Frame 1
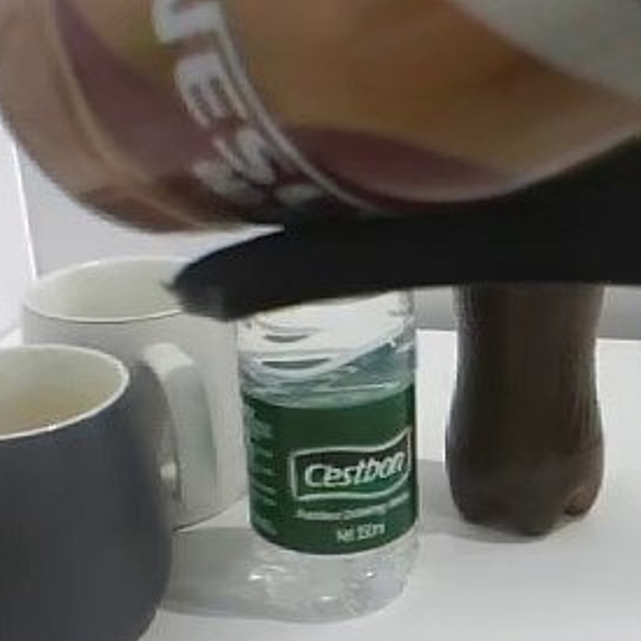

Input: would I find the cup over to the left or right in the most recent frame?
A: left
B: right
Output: A
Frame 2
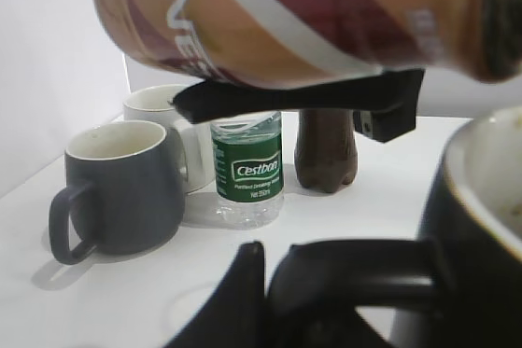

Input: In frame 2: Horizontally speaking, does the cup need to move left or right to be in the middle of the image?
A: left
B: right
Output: B
